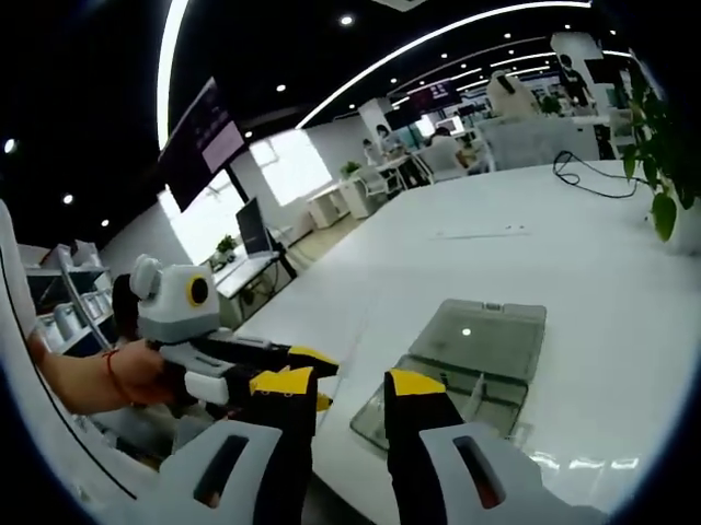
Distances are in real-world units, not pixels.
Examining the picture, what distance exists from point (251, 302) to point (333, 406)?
3.094 meters

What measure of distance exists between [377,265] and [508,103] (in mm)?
1971

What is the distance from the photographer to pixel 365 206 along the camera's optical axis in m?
3.827

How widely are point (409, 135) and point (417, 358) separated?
3.702 m

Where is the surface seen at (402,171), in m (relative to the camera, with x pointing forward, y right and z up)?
(3.585, 0.850, 1.615)

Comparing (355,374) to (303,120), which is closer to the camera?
(355,374)

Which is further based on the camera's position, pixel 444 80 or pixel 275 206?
pixel 275 206

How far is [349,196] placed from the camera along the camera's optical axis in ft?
12.881

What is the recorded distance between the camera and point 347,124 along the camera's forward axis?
5751mm

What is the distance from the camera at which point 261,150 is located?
4604 millimetres

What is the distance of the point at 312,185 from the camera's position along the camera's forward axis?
17.340 feet

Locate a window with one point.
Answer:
(290,165)

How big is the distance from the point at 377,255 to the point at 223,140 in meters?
0.680

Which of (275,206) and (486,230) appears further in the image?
(275,206)

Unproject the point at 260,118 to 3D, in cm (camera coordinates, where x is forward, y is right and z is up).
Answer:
(387.2, -192.2, 313.4)

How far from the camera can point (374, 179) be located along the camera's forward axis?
3.477 metres

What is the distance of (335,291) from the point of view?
1.999 ft

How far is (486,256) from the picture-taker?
0.415 meters
